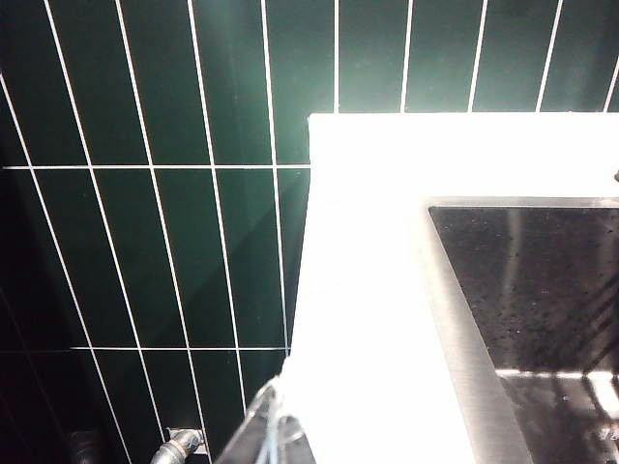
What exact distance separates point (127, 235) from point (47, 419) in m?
0.43

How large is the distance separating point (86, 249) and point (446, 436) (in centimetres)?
55.8

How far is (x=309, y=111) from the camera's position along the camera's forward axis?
1.690 ft

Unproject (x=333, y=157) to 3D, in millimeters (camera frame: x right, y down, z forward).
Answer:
(18, -92, 528)

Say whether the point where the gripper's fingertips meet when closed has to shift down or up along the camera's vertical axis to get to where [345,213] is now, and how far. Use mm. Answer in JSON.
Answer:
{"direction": "up", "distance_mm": 56}

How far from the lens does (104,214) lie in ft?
1.91

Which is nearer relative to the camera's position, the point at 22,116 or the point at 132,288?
the point at 22,116

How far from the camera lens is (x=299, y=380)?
23.1 cm

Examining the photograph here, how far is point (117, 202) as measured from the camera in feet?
1.88

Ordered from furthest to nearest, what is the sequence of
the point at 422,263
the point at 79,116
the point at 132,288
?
the point at 132,288, the point at 79,116, the point at 422,263

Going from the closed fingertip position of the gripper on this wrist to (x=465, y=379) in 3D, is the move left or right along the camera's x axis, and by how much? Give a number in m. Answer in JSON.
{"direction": "right", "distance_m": 0.086}

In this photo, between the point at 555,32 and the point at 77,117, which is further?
the point at 77,117

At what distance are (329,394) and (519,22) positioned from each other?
1.446 ft

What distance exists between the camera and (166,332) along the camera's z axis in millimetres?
673

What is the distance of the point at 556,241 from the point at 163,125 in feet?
1.47

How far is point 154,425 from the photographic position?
773mm

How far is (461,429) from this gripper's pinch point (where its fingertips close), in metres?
0.14

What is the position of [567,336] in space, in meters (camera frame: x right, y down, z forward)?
(0.270, 0.112, 0.478)

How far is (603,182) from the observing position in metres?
0.47

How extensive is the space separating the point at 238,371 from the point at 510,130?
0.53 metres

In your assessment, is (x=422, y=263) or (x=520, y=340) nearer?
(x=422, y=263)

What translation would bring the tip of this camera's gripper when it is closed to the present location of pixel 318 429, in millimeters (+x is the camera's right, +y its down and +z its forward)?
(10, 54, 111)

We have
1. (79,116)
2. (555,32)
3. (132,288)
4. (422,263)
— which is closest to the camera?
(422,263)

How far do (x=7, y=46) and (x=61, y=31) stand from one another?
0.07m

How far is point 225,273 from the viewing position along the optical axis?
620 mm

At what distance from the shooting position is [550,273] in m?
0.44

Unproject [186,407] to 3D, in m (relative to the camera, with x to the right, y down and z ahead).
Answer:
(-0.224, 0.297, 0.750)
